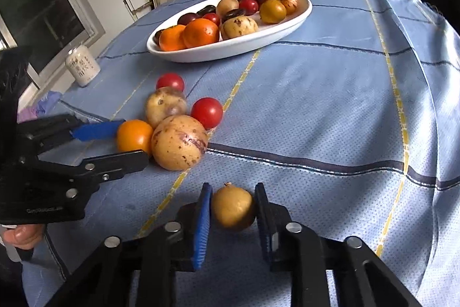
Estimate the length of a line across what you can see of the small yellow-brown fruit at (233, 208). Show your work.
Actual size ≈ 2.6 cm
Edges: (233, 184), (233, 231)
Size in the image = 231 - 184 = 47 px
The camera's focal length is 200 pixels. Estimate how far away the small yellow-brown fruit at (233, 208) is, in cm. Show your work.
Distance = focal length * actual size / size in the image = 200 * 2.6 / 47 = 11.1 cm
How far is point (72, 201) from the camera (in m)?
0.087
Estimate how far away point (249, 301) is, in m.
0.082
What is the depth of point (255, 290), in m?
0.086
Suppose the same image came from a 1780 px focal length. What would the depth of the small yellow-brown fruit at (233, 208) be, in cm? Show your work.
Distance = focal length * actual size / size in the image = 1780 * 2.6 / 47 = 98.5 cm
